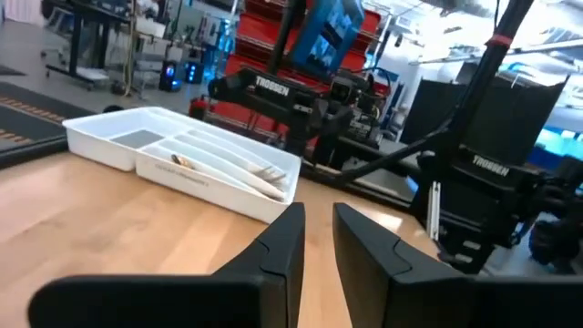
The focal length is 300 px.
Prompt: Is it point (353, 217) or point (101, 57) that's farther from the camera? Answer in a sentence.
Response: Point (101, 57) is further away.

Prompt: From the camera, how far is point (370, 16)? Tell me briefly.
Response: Somewhere near 2.48 meters.

Prompt: Estimate depth: point (62, 98). Answer in a sentence.
Response: The depth is 3.06 meters.

Prompt: Identify the one closer to the camera: point (517, 122) or point (387, 179). Answer in a sentence.
Response: Pretty sure it's point (387, 179).

Prompt: What's the distance from my viewpoint to point (176, 95)? Tell me briefly.
Response: 4.99 meters from the camera.

